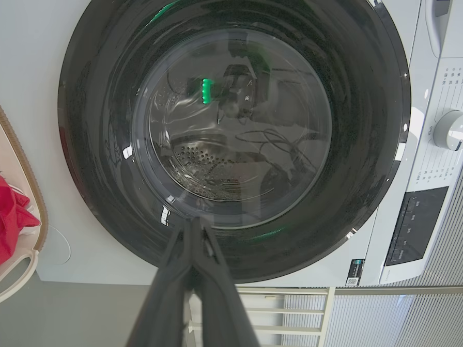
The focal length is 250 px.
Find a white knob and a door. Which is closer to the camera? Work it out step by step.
White knob: at (454, 129), depth ≈ 31.2 cm
Door: at (96, 171), depth ≈ 36.8 cm
Depths: 31.2 < 36.8
Closer to the camera: white knob
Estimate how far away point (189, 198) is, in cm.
42.0
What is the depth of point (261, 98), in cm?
34.1
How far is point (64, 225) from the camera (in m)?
0.461
